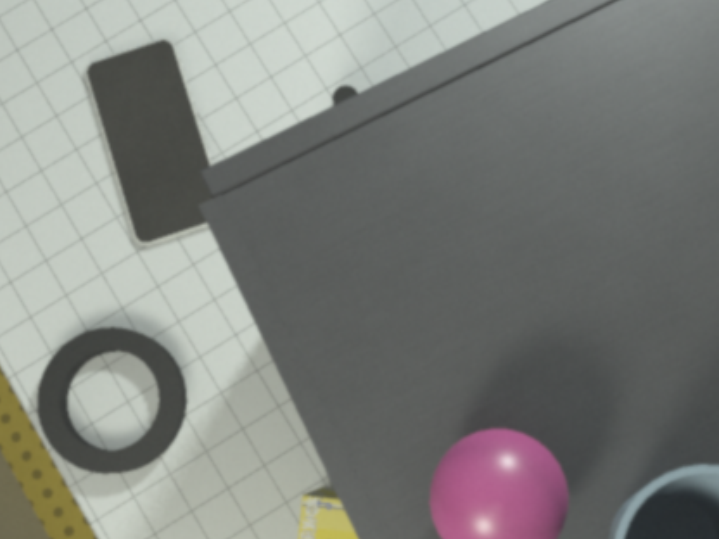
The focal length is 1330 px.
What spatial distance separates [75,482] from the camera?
102.8cm

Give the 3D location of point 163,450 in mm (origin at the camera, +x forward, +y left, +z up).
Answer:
(1013, 149, -137)

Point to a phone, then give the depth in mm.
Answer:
(152,139), 1052 mm

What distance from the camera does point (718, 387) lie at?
1.892 ft

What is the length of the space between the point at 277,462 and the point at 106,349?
0.156 metres

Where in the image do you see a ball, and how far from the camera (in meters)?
(498, 500), 0.519 meters

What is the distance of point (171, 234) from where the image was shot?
104.1cm

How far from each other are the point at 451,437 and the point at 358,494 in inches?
1.87

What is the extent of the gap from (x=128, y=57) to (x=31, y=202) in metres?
0.139

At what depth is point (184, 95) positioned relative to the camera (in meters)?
1.055

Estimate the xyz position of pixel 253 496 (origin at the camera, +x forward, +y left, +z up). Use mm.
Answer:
(1020, 81, -174)

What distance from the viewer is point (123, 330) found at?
1017 mm

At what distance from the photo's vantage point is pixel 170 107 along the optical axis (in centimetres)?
105.5

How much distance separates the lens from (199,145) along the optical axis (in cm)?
104.9

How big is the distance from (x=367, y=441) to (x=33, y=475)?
129.1 centimetres

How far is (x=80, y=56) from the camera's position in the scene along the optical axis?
107.3 centimetres
